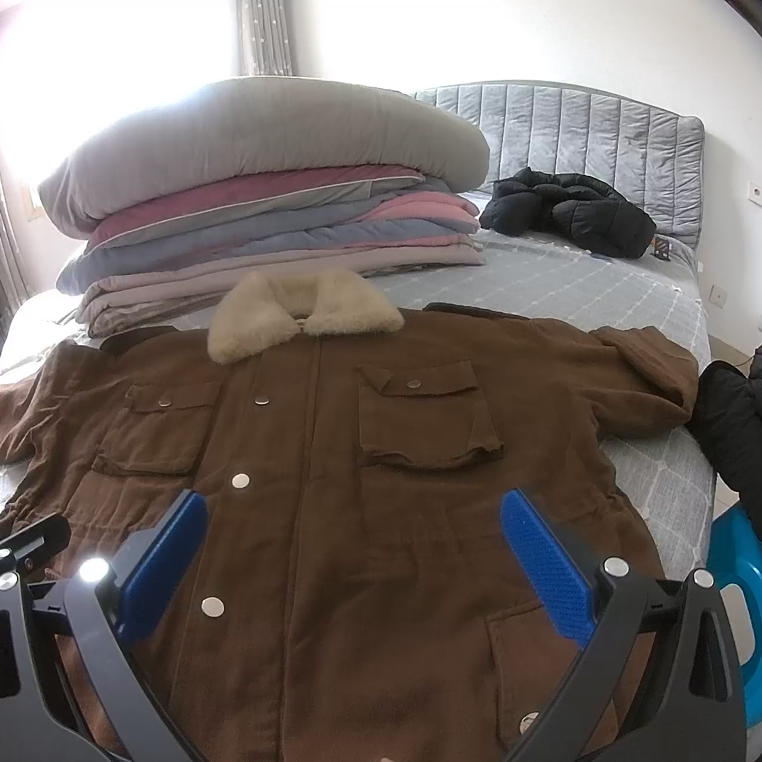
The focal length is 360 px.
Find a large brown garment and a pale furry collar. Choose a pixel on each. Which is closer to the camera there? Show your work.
Large brown garment: at (382, 623), depth ~ 19.9 cm
Pale furry collar: at (255, 318), depth ~ 48.7 cm
Depths: 19.9 < 48.7
Answer: large brown garment
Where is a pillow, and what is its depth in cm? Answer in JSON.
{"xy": [249, 125], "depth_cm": 48.0}
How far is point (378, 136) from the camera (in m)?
0.545
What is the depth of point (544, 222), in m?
0.920
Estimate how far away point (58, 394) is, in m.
0.371
